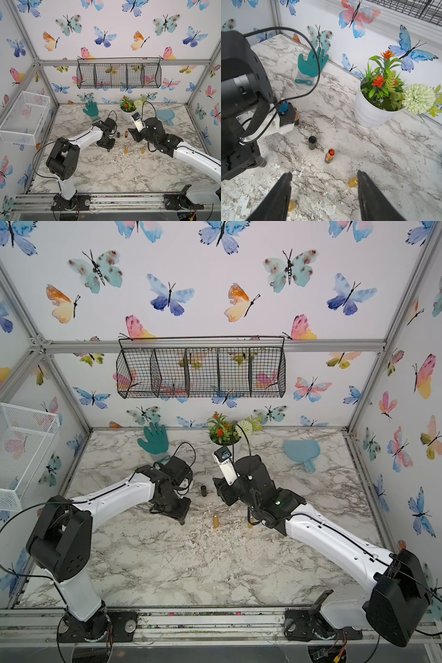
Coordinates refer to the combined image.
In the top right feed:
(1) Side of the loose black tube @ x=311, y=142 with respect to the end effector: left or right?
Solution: Left
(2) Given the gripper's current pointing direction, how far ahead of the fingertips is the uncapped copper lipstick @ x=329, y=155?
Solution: 14.5cm
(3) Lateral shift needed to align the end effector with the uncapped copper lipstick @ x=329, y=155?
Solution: 1.9cm to the right
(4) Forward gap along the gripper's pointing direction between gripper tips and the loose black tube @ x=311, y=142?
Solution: 17.9cm
